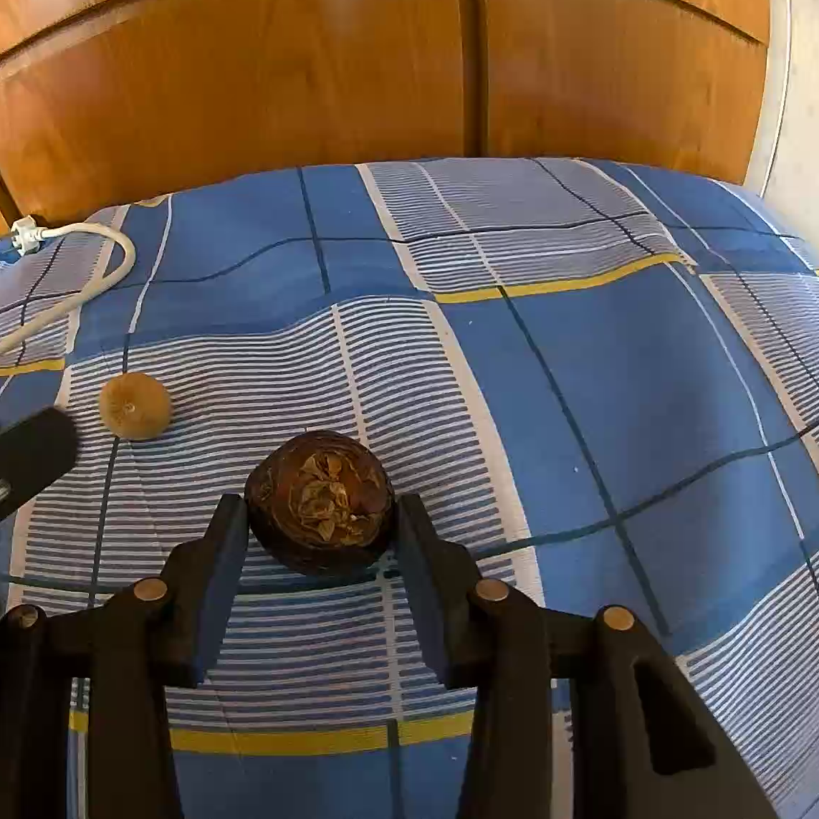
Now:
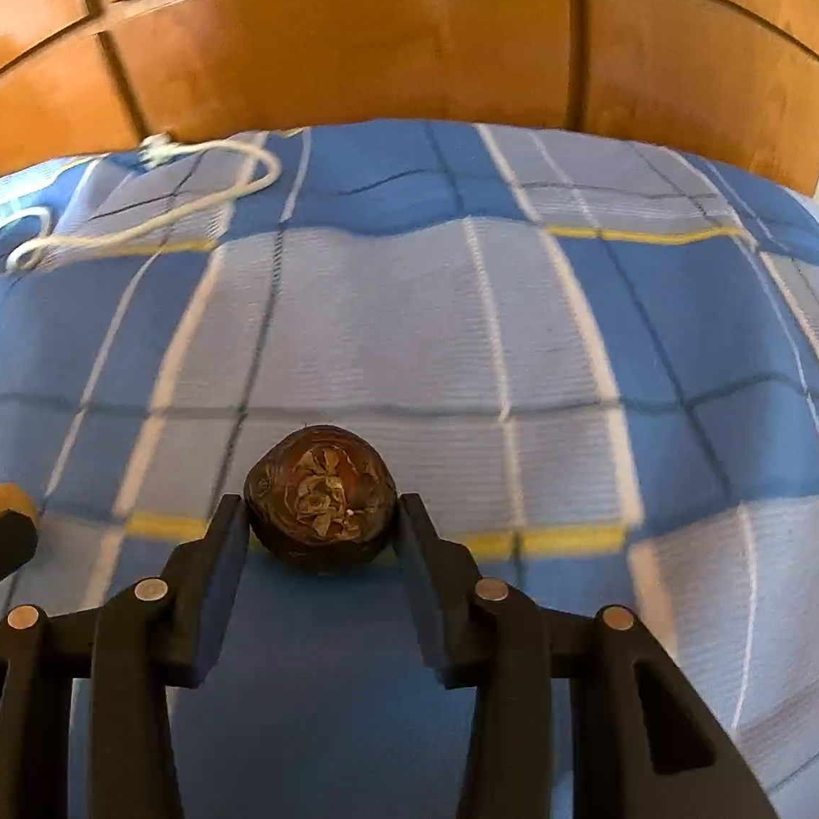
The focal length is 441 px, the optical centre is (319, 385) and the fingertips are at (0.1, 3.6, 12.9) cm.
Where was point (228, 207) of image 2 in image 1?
[77, 316]
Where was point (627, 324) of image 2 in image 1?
[537, 417]
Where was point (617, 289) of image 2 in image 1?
[524, 366]
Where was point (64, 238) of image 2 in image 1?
out of view
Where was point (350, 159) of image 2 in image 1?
[212, 233]
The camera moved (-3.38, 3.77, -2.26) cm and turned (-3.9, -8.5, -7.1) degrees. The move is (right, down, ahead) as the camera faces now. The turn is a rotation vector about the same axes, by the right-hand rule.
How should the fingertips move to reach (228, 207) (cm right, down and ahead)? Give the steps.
In image 1: (77, 316)
Lens distortion: too large to triangulate
Estimated depth ≈ 23.3 cm
Right of the camera ≈ -5.2 cm
Down from the camera ≈ -10.2 cm
From the fingertips = (right, down, depth) - fingertips = (-5.2, -10.2, 23.3) - (0.1, 3.6, 12.9) = (-5.3, -13.8, 10.4) cm
If I closed now, would that point be between the fingertips? no
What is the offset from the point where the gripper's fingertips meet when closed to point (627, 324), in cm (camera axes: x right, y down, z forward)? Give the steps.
In image 1: (537, 417)
Lens distortion: too large to triangulate
Estimated depth ≈ 14.8 cm
Right of the camera ≈ 12.7 cm
Down from the camera ≈ -2.5 cm
From the fingertips = (right, down, depth) - fingertips = (12.7, -2.5, 14.8) - (0.1, 3.6, 12.9) = (12.6, -6.1, 1.9) cm
If I closed now, would that point be between the fingertips? no
